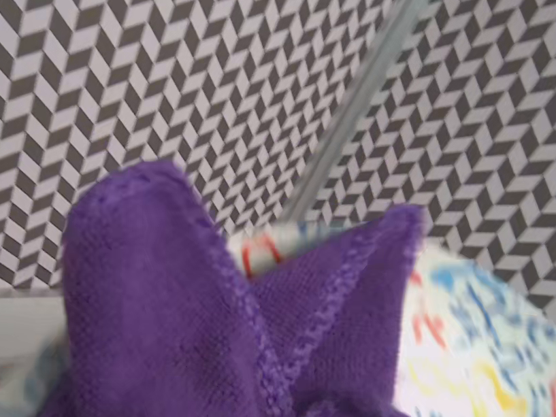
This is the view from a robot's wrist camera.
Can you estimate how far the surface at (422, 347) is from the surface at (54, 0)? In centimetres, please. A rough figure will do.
43 centimetres.
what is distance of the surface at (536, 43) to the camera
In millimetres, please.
692 millimetres.
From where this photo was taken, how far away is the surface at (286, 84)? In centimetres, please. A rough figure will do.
72 centimetres.
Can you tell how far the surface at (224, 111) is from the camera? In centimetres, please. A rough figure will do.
66 centimetres.
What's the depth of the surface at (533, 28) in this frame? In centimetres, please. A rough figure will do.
69 centimetres.
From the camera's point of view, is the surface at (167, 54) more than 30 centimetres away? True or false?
True.
